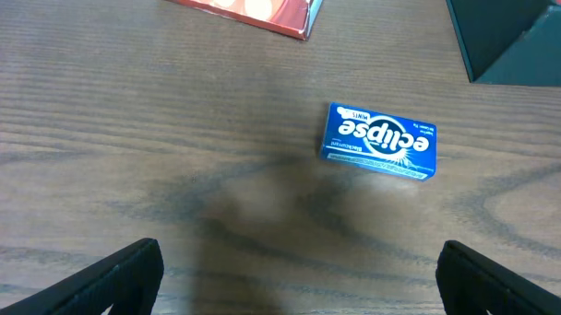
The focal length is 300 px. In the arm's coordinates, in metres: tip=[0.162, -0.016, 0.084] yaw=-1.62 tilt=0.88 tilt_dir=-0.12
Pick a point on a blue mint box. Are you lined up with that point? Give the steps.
Blue mint box: pixel (382, 143)
Spot straight below the gripper: (282, 269)
Offset right in the picture ≈ 0.063 m
Offset up in the picture ≈ 0.078 m
Picture right, in the arm's axes = (cos(yaw), sin(yaw)) = (cos(-1.62), sin(-1.62)) = (-0.049, -0.999)
Picture up, in the arm's axes = (-sin(yaw), cos(yaw)) = (0.999, -0.049)
Move = offset right × picture right + offset up × picture up = 0.063 × (-0.049, -0.999) + 0.078 × (0.999, -0.049) = (0.075, -0.067) m
Target = tip + move = (0.162, -0.016) + (0.075, -0.067) = (0.237, -0.083) m
Length of the move = √(0.075² + (-0.067)²) = 0.101 m
Lined up (within 0.02 m)? 0.101 ≥ 0.02, so no
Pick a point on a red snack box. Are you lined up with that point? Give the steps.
Red snack box: pixel (278, 6)
Spot straight below the gripper: (282, 269)
Offset right in the picture ≈ -0.009 m
Offset up in the picture ≈ 0.184 m
Picture right, in the arm's axes = (cos(yaw), sin(yaw)) = (cos(-1.62), sin(-1.62)) = (-0.049, -0.999)
Picture up, in the arm's axes = (-sin(yaw), cos(yaw)) = (0.999, -0.049)
Move = offset right × picture right + offset up × picture up = -0.009 × (-0.049, -0.999) + 0.184 × (0.999, -0.049) = (0.184, 0.000) m
Target = tip + move = (0.162, -0.016) + (0.184, 0.000) = (0.346, -0.016) m
Length of the move = √(0.184² + 0.000²) = 0.184 m
Lined up (within 0.02 m)? 0.184 ≥ 0.02, so no
